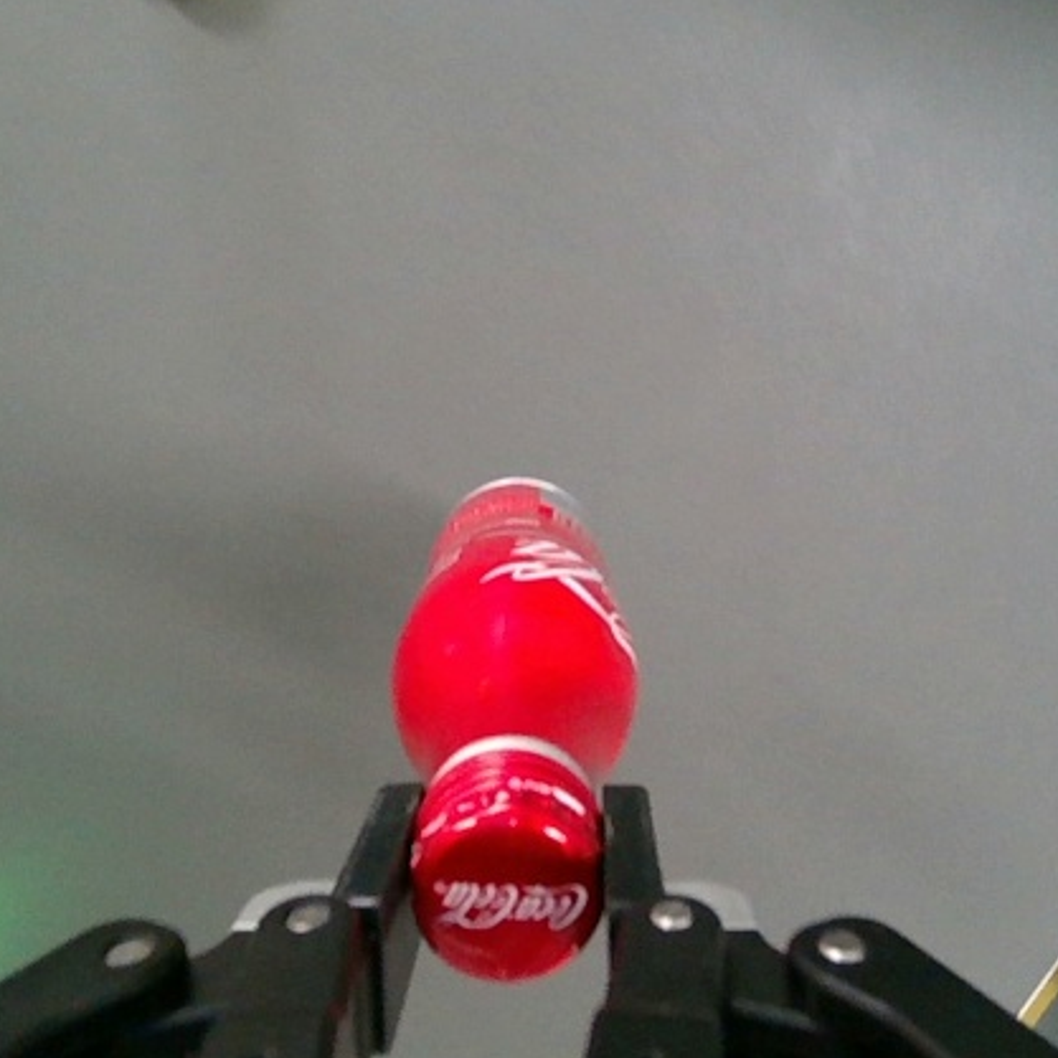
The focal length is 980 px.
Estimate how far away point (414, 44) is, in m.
0.47
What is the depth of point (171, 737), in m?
0.56
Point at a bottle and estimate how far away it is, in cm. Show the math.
Location: (513, 666)
Endpoints: (399, 729), (627, 729)
Span in pixels = 627 - 399 = 228 px
True span ≈ 4.1 cm
Distance from the camera = focal length × true span / span in pixels = 980 × 4.1 / 228 = 17.6 cm
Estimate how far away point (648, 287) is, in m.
0.50
